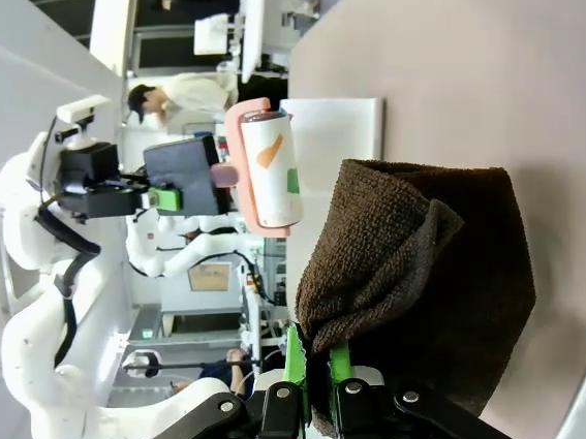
the spot at pixel column 235, row 314 z-depth: 5.51 meters
the cloth at column 428, row 270 depth value: 0.12 meters
farther from viewpoint the spot at pixel column 261, row 323 vs the spot at pixel column 217, row 263: the spot at pixel column 217, row 263
the spot at pixel column 296, row 143 camera distance: 0.42 meters
depth reading for the spot at pixel column 581, row 349: 0.14 meters
the spot at pixel column 113, row 327 z distance from camera: 4.51 meters
the spot at pixel column 571, row 88 distance from lens: 0.15 meters
straight-line distance the spot at pixel column 581, row 349 to the cloth at column 428, row 270: 0.11 meters
